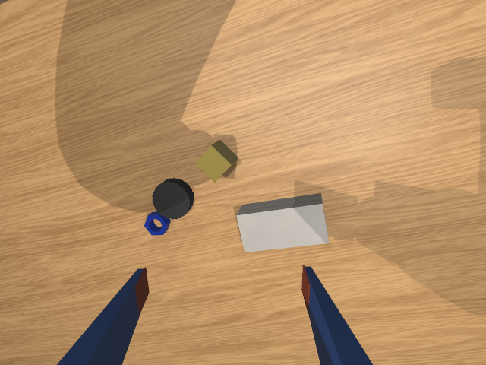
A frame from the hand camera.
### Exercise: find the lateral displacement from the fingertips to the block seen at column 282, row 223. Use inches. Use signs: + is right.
+2.4

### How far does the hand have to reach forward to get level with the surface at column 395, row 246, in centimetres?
27.1

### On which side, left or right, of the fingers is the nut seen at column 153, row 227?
left

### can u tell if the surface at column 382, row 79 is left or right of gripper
right

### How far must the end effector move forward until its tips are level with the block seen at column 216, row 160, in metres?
0.274

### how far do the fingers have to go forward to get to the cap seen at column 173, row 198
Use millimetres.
309

